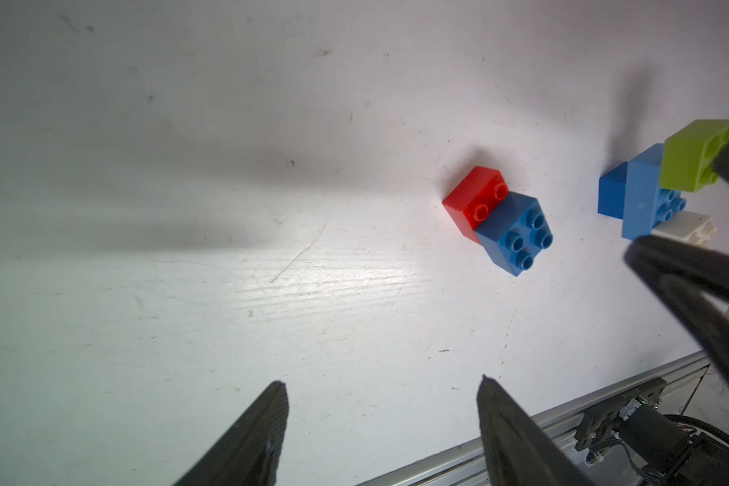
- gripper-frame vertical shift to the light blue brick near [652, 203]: Up: 0.024 m.
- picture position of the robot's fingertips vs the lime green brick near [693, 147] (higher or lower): Lower.
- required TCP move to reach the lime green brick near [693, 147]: Right: 0.181 m / up: 0.061 m / forward: 0.103 m.
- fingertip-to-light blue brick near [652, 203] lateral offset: Right: 0.185 m.
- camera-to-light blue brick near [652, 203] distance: 0.188 m.
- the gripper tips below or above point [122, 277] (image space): Below.
